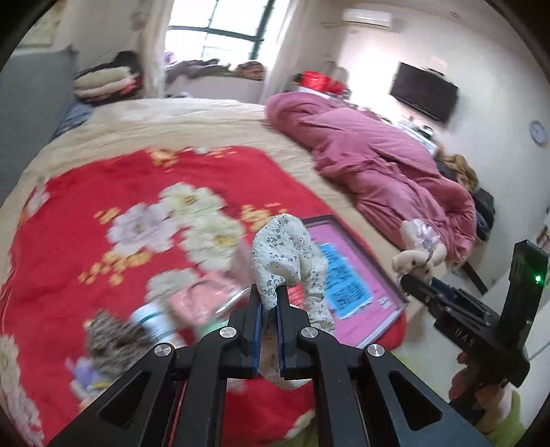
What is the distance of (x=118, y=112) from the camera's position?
91.4 cm

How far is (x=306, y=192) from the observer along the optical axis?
650 millimetres

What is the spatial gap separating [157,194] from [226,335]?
0.493 m

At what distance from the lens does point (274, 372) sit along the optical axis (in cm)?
11.1

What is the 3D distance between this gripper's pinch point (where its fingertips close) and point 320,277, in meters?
0.034

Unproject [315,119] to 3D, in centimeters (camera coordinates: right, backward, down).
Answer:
(22.4, -94.5, -58.4)

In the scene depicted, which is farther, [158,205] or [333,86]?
[333,86]

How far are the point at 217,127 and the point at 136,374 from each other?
1.100 meters

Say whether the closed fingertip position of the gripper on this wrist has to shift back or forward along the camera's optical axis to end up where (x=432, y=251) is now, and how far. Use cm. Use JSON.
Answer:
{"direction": "forward", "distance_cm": 6.3}

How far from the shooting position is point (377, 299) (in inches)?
16.09

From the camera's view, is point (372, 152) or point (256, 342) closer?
point (256, 342)

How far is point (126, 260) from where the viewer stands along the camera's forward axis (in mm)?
324

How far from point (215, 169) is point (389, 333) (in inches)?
24.92

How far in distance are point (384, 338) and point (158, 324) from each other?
15.64 inches

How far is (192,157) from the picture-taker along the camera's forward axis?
2.020 feet

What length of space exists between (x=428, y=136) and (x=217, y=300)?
2.351m

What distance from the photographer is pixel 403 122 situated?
171.4 centimetres

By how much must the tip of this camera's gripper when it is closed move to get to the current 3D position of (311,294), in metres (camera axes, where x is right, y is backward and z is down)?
(0.026, -0.001, 0.003)

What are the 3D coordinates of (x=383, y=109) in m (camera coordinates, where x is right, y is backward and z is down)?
(1.372, -2.001, -1.541)

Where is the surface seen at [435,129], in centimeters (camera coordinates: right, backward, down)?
(176.3, -155.0, -114.0)

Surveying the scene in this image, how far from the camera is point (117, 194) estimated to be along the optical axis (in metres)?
0.430

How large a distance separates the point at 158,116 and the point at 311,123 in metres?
0.847

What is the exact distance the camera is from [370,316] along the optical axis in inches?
14.67

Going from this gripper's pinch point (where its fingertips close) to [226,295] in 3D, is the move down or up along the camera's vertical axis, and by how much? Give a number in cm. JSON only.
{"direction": "down", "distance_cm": 5.1}

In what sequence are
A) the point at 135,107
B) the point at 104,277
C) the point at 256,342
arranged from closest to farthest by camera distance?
the point at 256,342 → the point at 104,277 → the point at 135,107

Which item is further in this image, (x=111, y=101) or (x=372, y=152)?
(x=111, y=101)

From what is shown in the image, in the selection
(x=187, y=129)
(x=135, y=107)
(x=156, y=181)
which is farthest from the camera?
(x=135, y=107)
